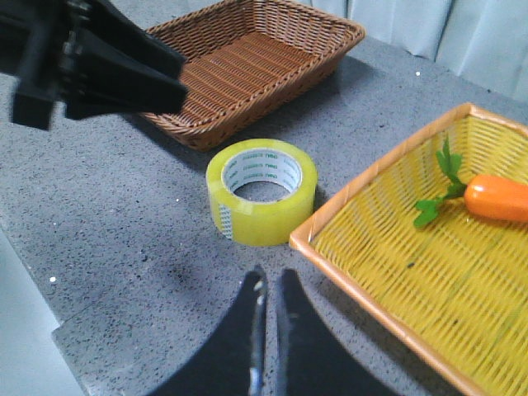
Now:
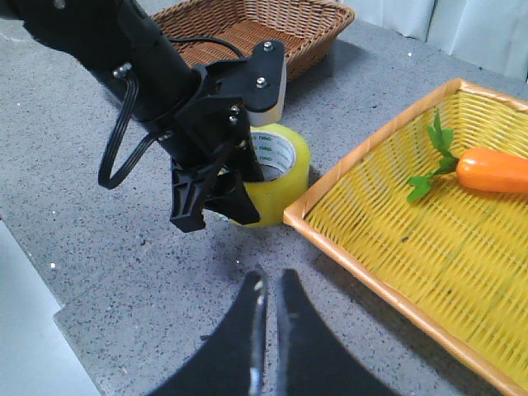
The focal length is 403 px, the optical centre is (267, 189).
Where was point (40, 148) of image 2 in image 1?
[43, 156]
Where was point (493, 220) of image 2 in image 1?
[500, 248]
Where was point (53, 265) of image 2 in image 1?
[52, 279]
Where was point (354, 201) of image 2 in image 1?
[361, 225]
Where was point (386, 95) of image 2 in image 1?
[393, 114]
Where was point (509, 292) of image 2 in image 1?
[516, 325]
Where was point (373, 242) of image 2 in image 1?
[378, 267]
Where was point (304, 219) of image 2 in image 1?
[309, 244]
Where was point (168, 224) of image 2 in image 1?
[171, 241]
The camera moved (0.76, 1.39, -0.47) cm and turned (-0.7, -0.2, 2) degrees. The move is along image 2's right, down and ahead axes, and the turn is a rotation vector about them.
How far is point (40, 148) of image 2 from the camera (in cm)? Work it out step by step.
Same point in image 1: (43, 156)
Lens distortion: small
Corrected for the turn = (43, 156) rotated by (0.7, 0.2, -2) degrees = (44, 159)
Parallax in y = 159 - 148 = 11 px
Pixels from centre = 159 - 189 = -30 px
Depth = (focal length * move down - pixels from centre * move ahead) / parallax = (403 * 1.39 - (-30) * (-0.47)) / 11 = (560.17 - 14.1) / 11 = 546.07 / 11 = 49.6 cm
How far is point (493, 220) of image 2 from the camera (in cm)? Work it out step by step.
Same point in image 1: (500, 248)
Lens distortion: small
Corrected for the turn = (500, 248) rotated by (0.7, 0.2, -2) degrees = (503, 235)
Parallax in y = 235 - 220 = 15 px
Pixels from centre = 235 - 189 = 46 px
Depth = (focal length * move down - pixels from centre * move ahead) / parallax = (403 * 1.39 - 46 * (-0.47)) / 15 = (560.17 - (-21.62)) / 15 = 581.79 / 15 = 38.8 cm
